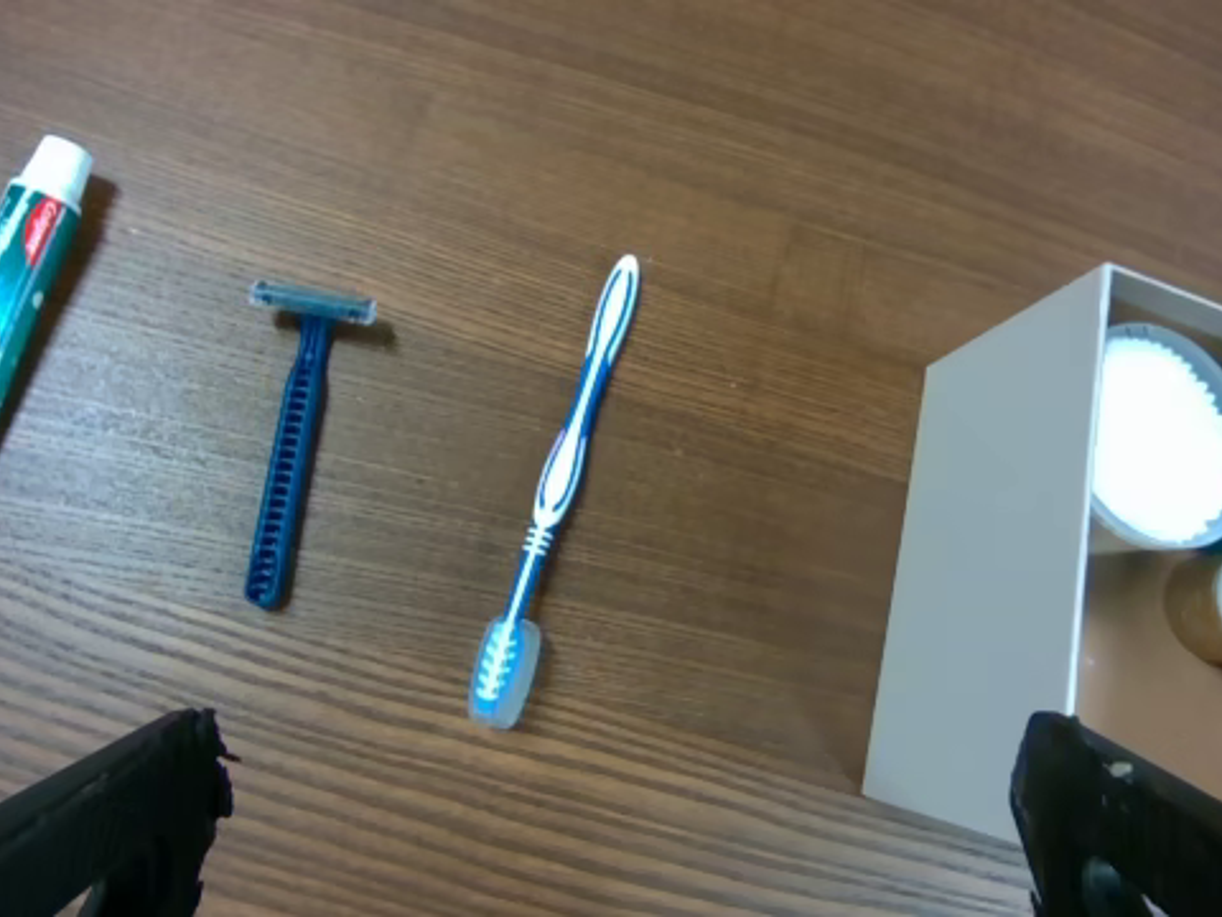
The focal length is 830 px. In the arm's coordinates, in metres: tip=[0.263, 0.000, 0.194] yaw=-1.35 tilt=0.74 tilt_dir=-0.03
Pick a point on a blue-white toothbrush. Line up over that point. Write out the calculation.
Blue-white toothbrush: at (505, 666)
Going straight down, the gripper lands at: (494, 701)
Gap right in the picture ≈ 0.003 m
Gap up in the picture ≈ 0.012 m
Picture right, in the arm's axes = (cos(yaw), sin(yaw)) = (cos(-1.35), sin(-1.35)) = (0.219, -0.976)
Picture up, in the arm's axes = (-sin(yaw), cos(yaw)) = (0.976, 0.219)
Move = gap right × picture right + gap up × picture up = 0.003 × (0.219, -0.976) + 0.012 × (0.976, 0.219) = (0.012, 0.000) m
Target = tip + move = (0.263, 0.000) + (0.012, 0.000) = (0.275, 0.000) m
Length of the move = √(0.012² + 0.000²) = 0.012 m
Lined up before the move (within 0.02 m)? 0.012 < 0.02, so yes
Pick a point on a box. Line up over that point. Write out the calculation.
Box: at (1024, 620)
Going straight down, the gripper lands at: (494, 701)
Gap right in the picture ≈ 0.154 m
Gap up in the picture ≈ 0.026 m
Picture right, in the arm's axes = (cos(yaw), sin(yaw)) = (cos(-1.35), sin(-1.35)) = (0.219, -0.976)
Picture up, in the arm's axes = (-sin(yaw), cos(yaw)) = (0.976, 0.219)
Move = gap right × picture right + gap up × picture up = 0.154 × (0.219, -0.976) + 0.026 × (0.976, 0.219) = (0.059, -0.145) m
Target = tip + move = (0.263, 0.000) + (0.059, -0.145) = (0.322, -0.145) m
Length of the move = √(0.059² + (-0.145)²) = 0.157 m
Lined up before the move (within 0.02 m)? 0.157 ≥ 0.02, so no
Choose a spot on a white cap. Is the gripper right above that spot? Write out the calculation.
White cap: at (57, 166)
Going straight down, the gripper lands at: (494, 701)
Gap right in the picture ≈ -0.158 m
Gap up in the picture ≈ 0.175 m
Picture right, in the arm's axes = (cos(yaw), sin(yaw)) = (cos(-1.35), sin(-1.35)) = (0.219, -0.976)
Picture up, in the arm's axes = (-sin(yaw), cos(yaw)) = (0.976, 0.219)
Move = gap right × picture right + gap up × picture up = -0.158 × (0.219, -0.976) + 0.175 × (0.976, 0.219) = (0.136, 0.193) m
Target = tip + move = (0.263, 0.000) + (0.136, 0.193) = (0.399, 0.193) m
Length of the move = √(0.136² + 0.193²) = 0.236 m
Lined up (within 0.02 m)? 0.236 ≥ 0.02, so no
